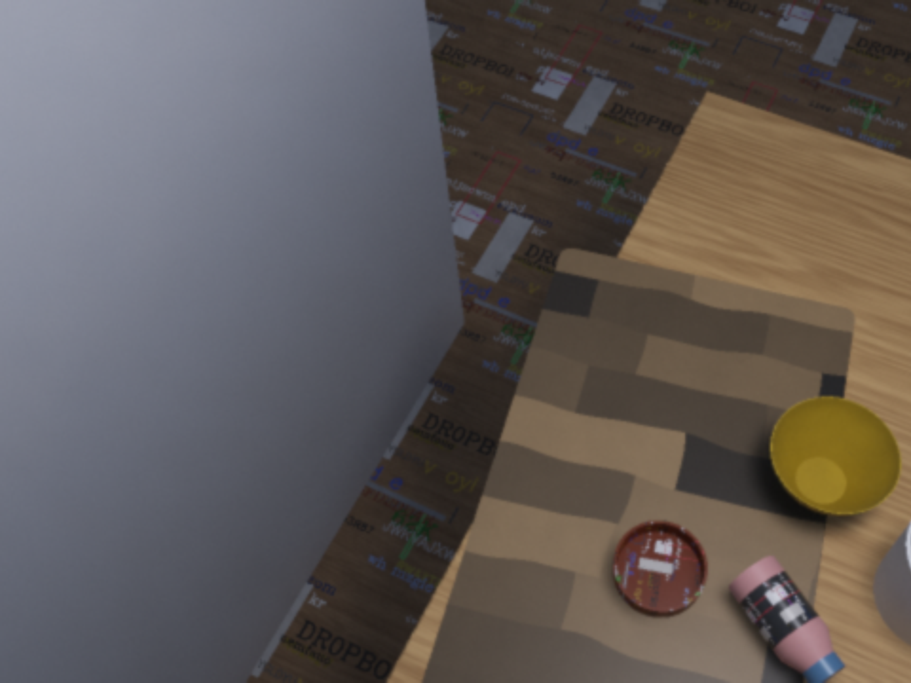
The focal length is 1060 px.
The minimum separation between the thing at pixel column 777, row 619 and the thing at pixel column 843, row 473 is 0.047 m.
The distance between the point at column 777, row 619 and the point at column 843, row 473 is 0.163 m.
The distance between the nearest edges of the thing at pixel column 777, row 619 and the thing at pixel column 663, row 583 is 0.018 m.
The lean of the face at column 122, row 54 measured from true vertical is 0°.
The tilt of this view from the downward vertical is 31°.
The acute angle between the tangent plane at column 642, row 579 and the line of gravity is 90°.
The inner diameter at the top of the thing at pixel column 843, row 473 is 0.102 m.
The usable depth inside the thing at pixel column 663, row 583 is 0.018 m.
